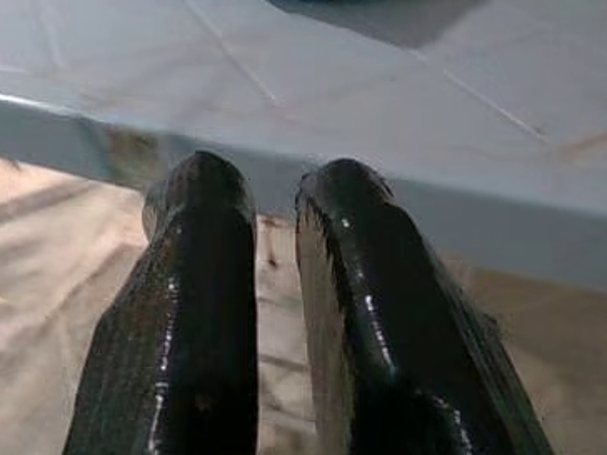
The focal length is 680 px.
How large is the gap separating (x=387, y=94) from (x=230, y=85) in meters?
0.082

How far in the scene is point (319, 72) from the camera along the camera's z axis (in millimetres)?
375

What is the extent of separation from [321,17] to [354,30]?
2.9 cm

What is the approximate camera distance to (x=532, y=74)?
1.253ft

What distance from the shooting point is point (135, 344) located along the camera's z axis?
0.206ft

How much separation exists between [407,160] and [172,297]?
243mm

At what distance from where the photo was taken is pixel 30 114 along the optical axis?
0.327 meters

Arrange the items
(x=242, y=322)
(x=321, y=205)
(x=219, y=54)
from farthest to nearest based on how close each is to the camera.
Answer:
(x=219, y=54)
(x=321, y=205)
(x=242, y=322)

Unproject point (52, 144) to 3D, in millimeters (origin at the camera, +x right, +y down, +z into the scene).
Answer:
(-129, -42, 332)

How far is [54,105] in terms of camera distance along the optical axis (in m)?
0.326

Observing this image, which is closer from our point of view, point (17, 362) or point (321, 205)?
point (321, 205)

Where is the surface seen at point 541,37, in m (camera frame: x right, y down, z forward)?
(0.145, -0.117, 0.427)

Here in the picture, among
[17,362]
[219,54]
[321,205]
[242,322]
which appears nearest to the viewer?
[242,322]

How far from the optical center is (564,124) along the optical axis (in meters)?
0.335

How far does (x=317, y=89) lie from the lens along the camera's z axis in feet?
1.169

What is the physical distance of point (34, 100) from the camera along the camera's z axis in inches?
12.99

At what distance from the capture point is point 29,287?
1265mm

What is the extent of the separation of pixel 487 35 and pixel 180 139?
222 millimetres

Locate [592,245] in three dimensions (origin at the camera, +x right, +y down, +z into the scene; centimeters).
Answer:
(11.4, 0.7, 28.7)

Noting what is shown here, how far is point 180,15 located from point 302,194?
37.6 cm

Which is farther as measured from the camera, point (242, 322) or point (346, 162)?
point (346, 162)

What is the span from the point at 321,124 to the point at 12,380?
95.6 cm
